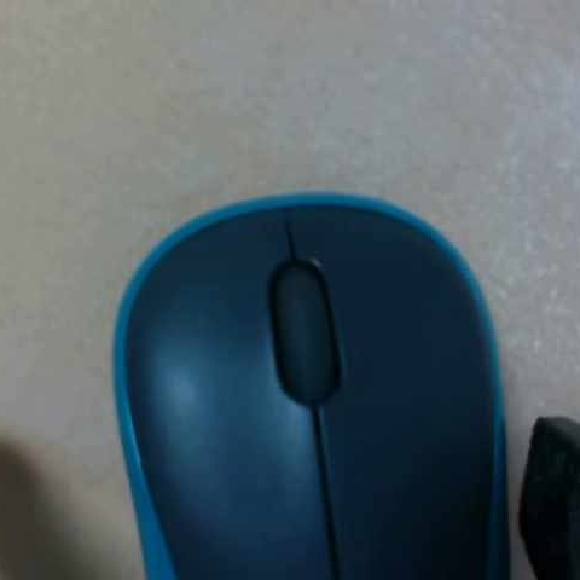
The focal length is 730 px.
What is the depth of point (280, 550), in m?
0.097
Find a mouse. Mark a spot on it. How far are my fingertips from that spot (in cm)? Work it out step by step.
Where the fingertips would meet: pixel (243, 481), depth: about 12.0 cm
Mouse: pixel (308, 395), depth: about 9.8 cm
Forward = object depth - fingertip depth = 9.8 - 12.0 = -2.2 cm
Right of the fingertips: about 0.8 cm
Down from the fingertips: about -1.7 cm
Distance = sqrt(forward^2 + right^2 + down^2) = sqrt((-2.2)^2 + 0.8^2 + (-1.7)^2) = 2.9 cm
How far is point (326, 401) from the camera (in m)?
0.098
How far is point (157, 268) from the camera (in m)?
0.108
